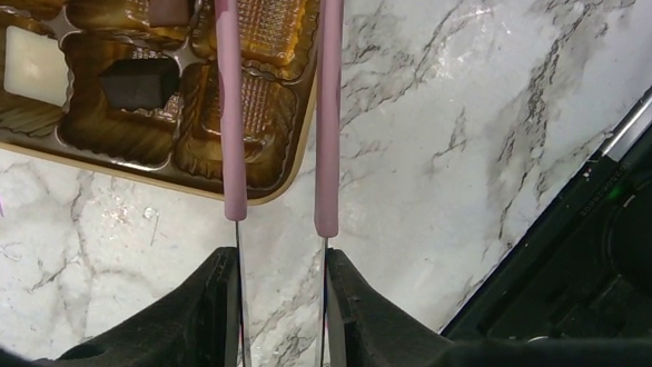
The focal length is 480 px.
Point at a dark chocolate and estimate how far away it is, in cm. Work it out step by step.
Position in the image: (139, 80)
Edge pixels: (102, 85), (178, 83)
Size in the image = sqrt((178 - 102)^2 + (85 - 83)^2) = 76 px
Actual size: about 3.0 cm
Depth = focal length * actual size / size in the image = 480 * 3.0 / 76 = 18.9 cm
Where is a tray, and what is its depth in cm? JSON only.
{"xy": [80, 1], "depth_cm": 17.3}
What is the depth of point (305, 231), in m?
0.24
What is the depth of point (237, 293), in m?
0.12
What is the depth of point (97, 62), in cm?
19.3
